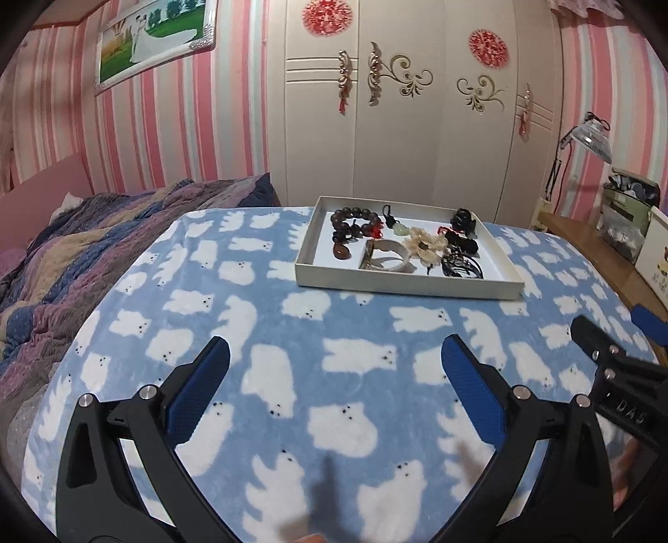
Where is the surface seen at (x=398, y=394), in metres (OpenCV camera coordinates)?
(0.060, 0.117, 0.212)

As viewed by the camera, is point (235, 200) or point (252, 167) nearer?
point (235, 200)

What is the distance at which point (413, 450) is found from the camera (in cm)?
16.5

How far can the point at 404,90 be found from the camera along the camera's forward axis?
2.937 ft

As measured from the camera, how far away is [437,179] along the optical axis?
1128 mm

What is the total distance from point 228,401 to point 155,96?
2.204 meters

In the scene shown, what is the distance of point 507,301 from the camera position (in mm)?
314

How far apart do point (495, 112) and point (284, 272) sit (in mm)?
1248

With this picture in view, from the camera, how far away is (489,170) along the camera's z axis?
105.8 centimetres

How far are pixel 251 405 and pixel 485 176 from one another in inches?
53.13

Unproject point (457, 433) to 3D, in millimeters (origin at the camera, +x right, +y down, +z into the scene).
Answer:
(109, 147, 173)

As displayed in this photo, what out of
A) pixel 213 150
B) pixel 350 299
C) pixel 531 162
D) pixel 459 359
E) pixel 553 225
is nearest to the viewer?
pixel 459 359

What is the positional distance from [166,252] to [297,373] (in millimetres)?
326

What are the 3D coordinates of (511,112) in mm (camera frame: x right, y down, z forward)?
(870, -754, 868)

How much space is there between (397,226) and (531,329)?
0.946 feet

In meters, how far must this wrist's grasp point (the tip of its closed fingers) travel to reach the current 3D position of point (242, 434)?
0.136

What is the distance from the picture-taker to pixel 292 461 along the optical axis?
158 millimetres

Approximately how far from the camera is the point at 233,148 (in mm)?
1596

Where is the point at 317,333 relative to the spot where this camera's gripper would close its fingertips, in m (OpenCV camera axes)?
(-0.017, 0.037, 0.140)

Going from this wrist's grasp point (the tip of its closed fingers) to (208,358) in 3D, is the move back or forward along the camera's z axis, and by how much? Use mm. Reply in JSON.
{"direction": "back", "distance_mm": 41}

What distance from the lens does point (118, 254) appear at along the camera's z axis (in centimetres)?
74.3

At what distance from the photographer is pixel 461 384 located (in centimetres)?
8.8

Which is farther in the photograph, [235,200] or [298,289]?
[235,200]

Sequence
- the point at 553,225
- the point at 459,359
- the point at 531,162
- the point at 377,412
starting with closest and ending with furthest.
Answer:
the point at 459,359, the point at 377,412, the point at 553,225, the point at 531,162

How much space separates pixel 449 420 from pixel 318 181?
112.9 centimetres

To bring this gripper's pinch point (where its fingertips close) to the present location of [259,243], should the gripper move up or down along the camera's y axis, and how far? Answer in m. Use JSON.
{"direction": "up", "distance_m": 0.073}

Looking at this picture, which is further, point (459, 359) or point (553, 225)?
point (553, 225)
